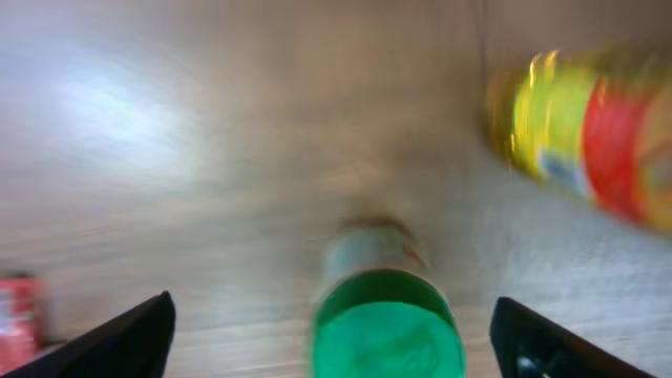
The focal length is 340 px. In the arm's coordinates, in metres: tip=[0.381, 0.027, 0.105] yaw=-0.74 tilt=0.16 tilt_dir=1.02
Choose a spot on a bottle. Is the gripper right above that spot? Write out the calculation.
Bottle: pixel (580, 108)
Spot straight below the gripper: (339, 194)
Offset right in the image ≈ 0.084 m
Offset up in the image ≈ 0.055 m
Image right, in the arm's axes = (cos(yaw), sin(yaw)) = (cos(-0.74), sin(-0.74)) = (0.738, -0.674)
Image up, in the arm's axes = (-sin(yaw), cos(yaw)) = (0.674, 0.738)
Move = offset right * image right + offset up * image up = 0.084 * (0.738, -0.674) + 0.055 * (0.674, 0.738) = (0.099, -0.016) m
New position = tip + move = (0.381, 0.027) + (0.099, -0.016) = (0.480, 0.011) m
Length of the move = sqrt(0.099^2 + (-0.016)^2) = 0.100 m
Lined up (within 0.02 m)? 0.100 >= 0.02, so no
